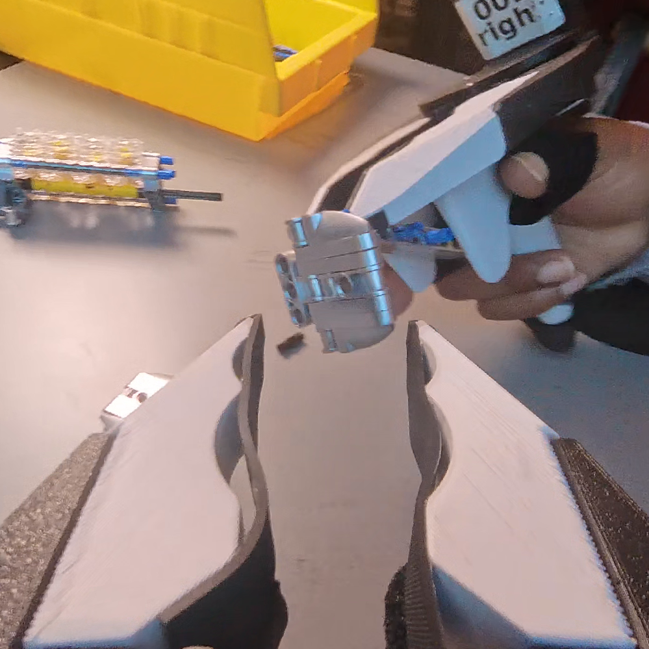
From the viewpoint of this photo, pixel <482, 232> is 7.5 inches away.
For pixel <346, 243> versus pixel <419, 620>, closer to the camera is pixel <346, 243>.
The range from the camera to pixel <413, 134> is 8.7 inches.
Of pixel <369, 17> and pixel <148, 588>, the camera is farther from pixel <369, 17>.
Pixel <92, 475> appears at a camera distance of 3.3 inches.
